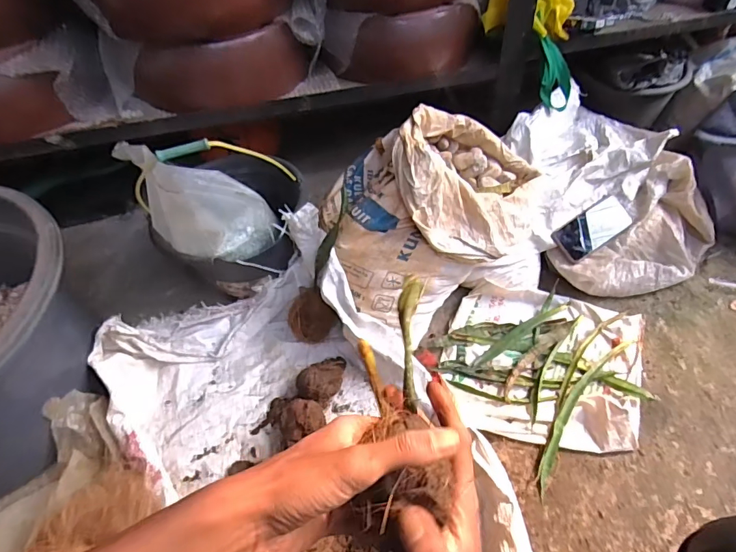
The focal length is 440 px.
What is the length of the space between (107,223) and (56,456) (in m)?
0.548

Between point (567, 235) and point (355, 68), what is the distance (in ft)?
1.677

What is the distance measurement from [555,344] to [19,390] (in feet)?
2.760

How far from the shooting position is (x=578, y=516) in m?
0.619

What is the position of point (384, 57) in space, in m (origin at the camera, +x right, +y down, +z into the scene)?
(0.033, -0.388, 0.778)

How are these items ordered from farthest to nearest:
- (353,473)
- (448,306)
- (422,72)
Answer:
1. (448,306)
2. (422,72)
3. (353,473)

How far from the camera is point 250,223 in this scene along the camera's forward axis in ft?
2.593

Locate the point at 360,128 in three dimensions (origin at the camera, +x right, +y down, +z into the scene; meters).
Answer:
(-0.015, -0.371, 1.107)

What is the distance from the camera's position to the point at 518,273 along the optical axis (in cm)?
83.9

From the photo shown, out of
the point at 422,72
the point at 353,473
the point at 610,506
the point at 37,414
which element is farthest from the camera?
the point at 422,72

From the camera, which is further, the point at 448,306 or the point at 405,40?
the point at 448,306

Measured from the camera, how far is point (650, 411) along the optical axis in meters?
0.684

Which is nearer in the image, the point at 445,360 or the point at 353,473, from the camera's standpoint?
the point at 353,473

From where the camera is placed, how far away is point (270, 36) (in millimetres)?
752

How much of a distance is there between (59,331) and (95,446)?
0.187 meters

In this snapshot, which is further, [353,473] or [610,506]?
[610,506]

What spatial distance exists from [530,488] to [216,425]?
52.2 cm

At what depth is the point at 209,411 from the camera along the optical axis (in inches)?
30.69

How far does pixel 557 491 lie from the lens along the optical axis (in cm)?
64.1

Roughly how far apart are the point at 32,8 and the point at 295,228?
47.7 centimetres

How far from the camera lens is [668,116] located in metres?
0.969

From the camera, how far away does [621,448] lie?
2.146ft

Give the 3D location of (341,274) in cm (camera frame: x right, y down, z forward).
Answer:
(-4.2, -0.3, 75.0)
